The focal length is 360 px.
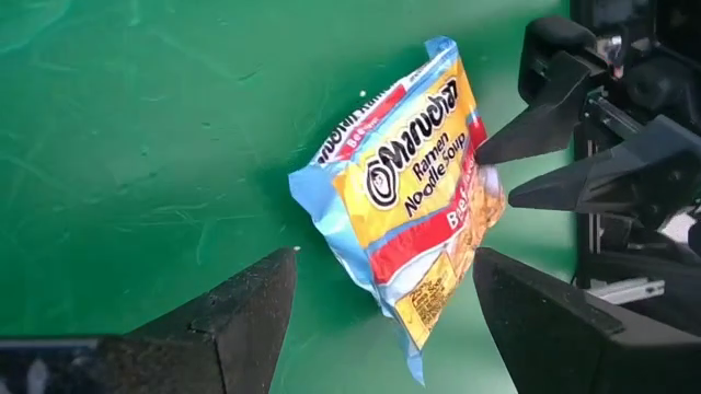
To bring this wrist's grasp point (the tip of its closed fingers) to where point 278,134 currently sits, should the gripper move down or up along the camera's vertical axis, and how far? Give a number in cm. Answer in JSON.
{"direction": "up", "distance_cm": 4.5}

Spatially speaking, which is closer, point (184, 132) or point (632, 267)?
point (184, 132)

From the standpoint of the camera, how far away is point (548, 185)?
17.3 cm

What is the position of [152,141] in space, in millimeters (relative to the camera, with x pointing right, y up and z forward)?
(-61, 18, 107)

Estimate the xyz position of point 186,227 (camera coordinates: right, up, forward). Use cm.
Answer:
(-5.5, -0.9, 11.6)

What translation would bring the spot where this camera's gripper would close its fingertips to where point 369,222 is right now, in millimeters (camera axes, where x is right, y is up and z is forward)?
(-4, 10, 33)

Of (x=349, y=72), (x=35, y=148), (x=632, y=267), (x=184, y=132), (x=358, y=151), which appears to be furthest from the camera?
(x=632, y=267)

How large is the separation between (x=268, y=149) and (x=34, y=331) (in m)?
0.086

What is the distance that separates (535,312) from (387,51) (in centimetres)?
14.9

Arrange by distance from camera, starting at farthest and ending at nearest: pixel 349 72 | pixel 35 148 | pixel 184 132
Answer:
pixel 349 72
pixel 184 132
pixel 35 148

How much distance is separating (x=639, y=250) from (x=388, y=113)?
577mm

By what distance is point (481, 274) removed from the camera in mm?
101

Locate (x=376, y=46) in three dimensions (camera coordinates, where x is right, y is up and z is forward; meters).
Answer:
(0.011, 0.077, 0.177)

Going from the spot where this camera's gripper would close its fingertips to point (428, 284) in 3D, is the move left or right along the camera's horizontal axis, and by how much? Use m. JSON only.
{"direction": "right", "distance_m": 0.025}

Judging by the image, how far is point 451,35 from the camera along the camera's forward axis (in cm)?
23.0

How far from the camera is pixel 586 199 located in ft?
0.583

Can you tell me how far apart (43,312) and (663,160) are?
23.5 centimetres

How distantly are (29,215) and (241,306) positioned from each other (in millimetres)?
65

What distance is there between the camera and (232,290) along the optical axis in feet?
0.246

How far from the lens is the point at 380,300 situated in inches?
5.85

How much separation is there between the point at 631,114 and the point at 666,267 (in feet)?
1.445

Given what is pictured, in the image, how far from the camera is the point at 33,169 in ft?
0.289

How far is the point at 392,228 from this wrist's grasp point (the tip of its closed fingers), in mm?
43

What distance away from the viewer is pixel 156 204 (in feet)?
0.357

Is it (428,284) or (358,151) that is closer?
(358,151)

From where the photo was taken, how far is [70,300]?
9.5 centimetres
